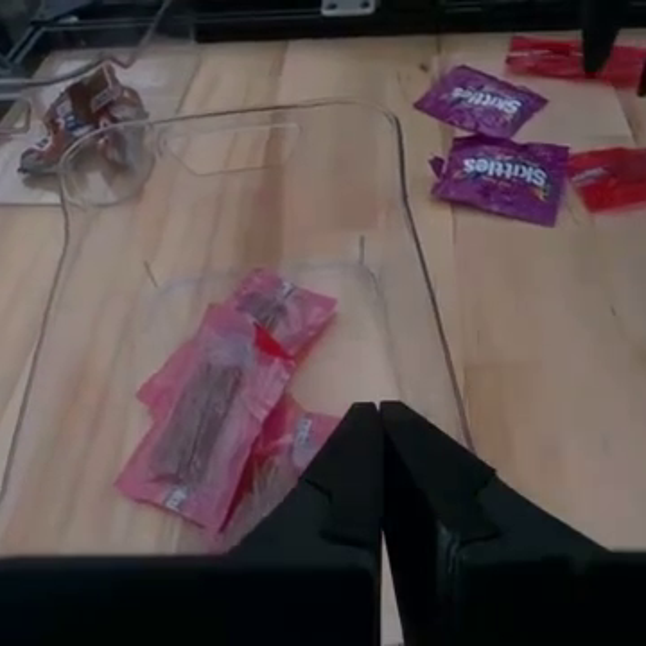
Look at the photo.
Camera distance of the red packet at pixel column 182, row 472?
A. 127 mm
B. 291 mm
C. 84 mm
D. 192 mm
B.
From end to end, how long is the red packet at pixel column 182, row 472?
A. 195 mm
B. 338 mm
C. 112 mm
C.
